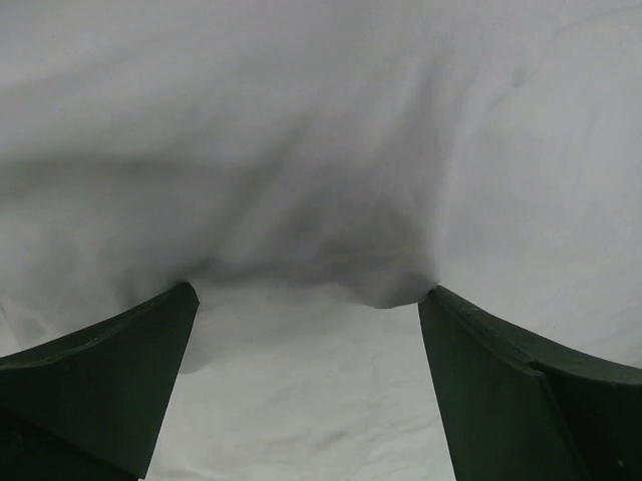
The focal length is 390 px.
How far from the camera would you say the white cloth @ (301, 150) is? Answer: That's 128 millimeters.
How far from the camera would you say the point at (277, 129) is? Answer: That's 123 millimeters.
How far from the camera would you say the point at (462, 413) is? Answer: That's 105 millimeters.
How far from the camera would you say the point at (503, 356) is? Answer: That's 83 millimeters.
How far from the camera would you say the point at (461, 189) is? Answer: That's 152 millimeters.
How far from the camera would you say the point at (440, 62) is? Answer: That's 122 millimeters.
